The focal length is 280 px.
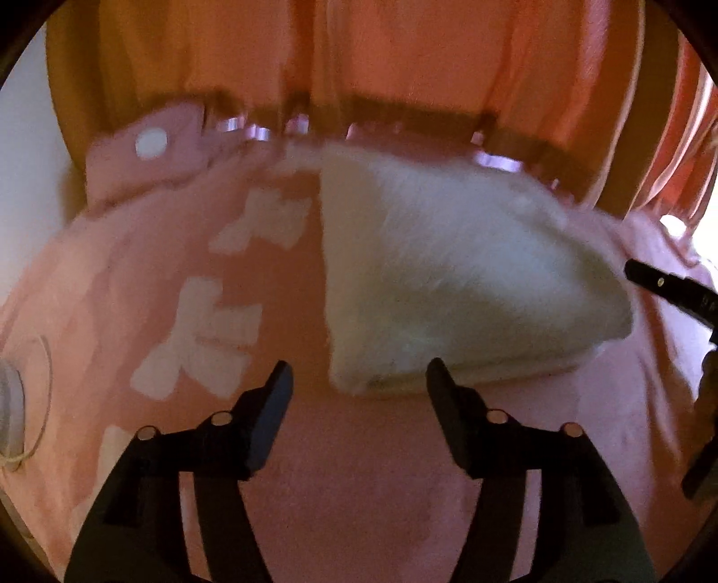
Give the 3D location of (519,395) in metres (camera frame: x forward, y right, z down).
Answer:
(0.177, 0.125, 0.077)

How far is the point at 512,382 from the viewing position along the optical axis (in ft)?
0.604

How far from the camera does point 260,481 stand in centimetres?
13.6

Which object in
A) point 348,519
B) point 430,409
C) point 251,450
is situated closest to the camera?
point 251,450

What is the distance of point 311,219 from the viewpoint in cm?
28.5

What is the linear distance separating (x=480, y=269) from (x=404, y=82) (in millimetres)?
369

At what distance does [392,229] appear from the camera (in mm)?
163

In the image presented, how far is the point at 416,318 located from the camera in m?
0.149

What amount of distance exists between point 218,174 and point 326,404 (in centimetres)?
35.2

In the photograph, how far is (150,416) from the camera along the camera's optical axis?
14.8cm

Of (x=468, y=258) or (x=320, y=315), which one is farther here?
(x=320, y=315)

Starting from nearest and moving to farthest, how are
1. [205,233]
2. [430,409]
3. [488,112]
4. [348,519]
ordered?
1. [348,519]
2. [430,409]
3. [205,233]
4. [488,112]

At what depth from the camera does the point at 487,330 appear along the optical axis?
156 millimetres

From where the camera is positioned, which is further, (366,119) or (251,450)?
(366,119)

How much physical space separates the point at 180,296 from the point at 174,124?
29.8cm

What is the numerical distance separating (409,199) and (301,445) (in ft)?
0.583

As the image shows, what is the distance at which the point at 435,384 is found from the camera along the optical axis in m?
0.105

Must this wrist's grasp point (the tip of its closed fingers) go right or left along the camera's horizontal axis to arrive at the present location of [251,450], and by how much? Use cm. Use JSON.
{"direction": "left", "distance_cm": 3.1}

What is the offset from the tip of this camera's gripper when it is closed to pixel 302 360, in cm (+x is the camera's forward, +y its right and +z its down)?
(5.8, -3.9, 1.2)

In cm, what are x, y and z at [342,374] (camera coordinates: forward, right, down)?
(15.4, -0.9, 4.6)

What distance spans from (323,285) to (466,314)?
4.81 inches

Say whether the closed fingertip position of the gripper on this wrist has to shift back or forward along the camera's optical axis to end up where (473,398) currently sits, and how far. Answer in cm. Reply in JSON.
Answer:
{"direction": "back", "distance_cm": 4.6}

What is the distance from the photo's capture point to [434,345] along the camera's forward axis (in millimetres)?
155

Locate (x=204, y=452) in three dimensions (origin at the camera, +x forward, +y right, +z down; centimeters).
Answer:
(6.0, -4.3, 4.4)

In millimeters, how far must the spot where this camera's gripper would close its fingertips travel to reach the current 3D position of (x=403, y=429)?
69

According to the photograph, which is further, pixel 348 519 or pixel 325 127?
pixel 325 127

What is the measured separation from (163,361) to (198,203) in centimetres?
21.4
